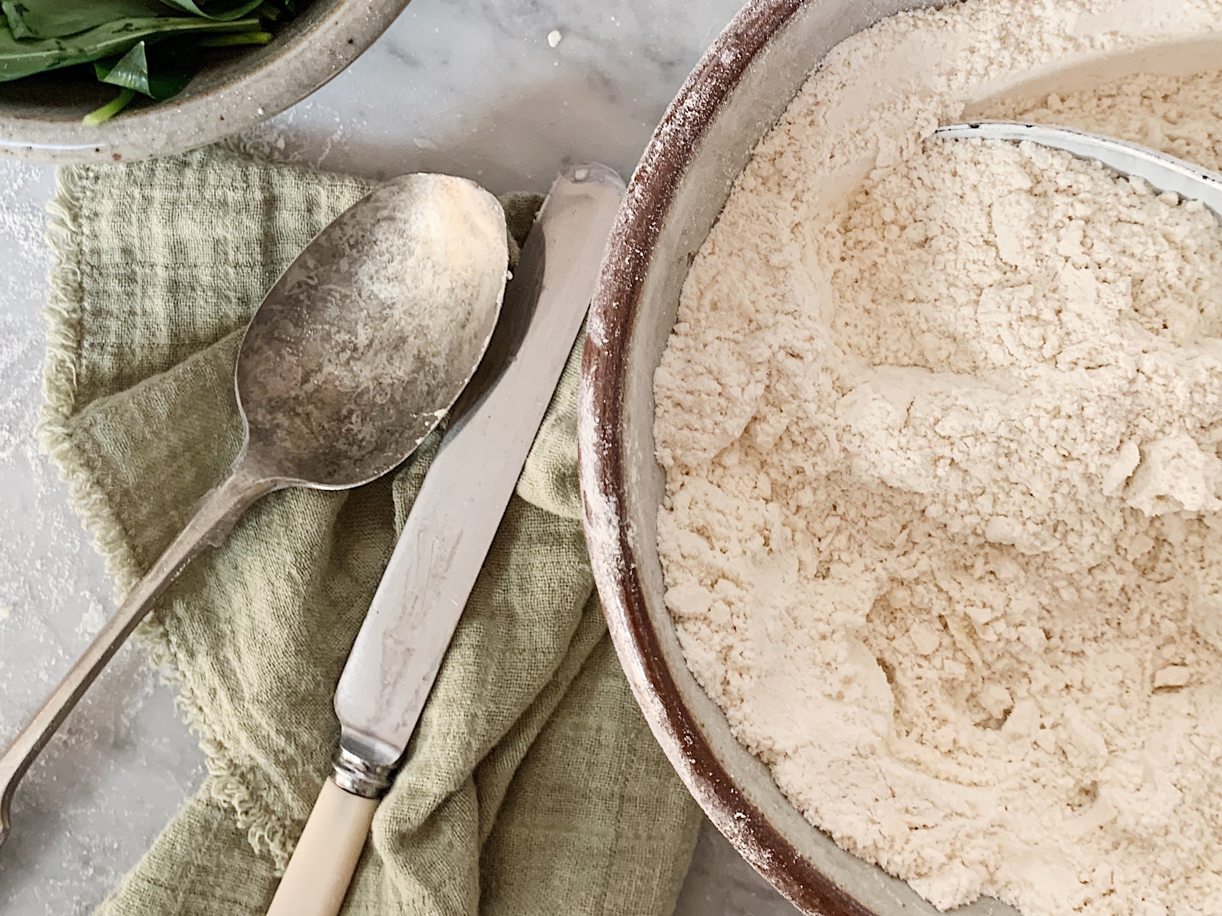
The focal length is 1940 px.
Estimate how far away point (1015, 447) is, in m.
0.402
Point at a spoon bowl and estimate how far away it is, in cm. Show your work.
Position in the image: (372, 332)
Edge pixels: (273, 476), (474, 184)
Span in pixels = √((474 - 273)² + (476 - 184)²) = 354 px
Real span ≈ 8.0 cm
Depth = focal length · real span / span in pixels = 1940 · 8.0 / 354 = 43.8 cm
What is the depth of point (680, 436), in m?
0.396
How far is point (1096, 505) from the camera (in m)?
0.407
